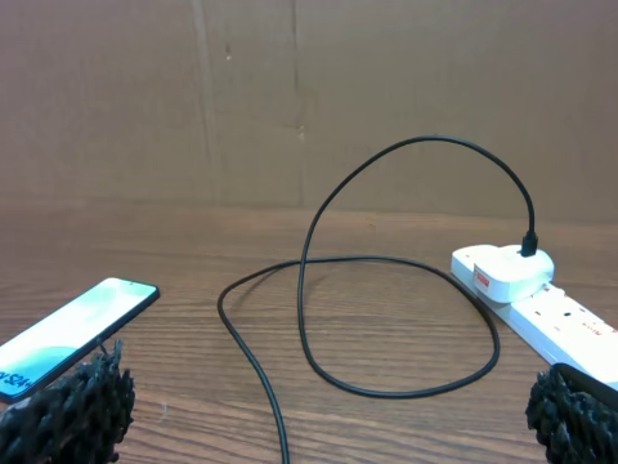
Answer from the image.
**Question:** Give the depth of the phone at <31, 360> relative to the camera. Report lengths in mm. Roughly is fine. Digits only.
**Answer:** 351

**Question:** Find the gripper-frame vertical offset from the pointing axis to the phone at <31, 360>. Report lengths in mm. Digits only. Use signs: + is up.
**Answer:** -175

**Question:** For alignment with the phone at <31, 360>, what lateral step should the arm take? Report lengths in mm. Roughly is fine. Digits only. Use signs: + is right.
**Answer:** -264

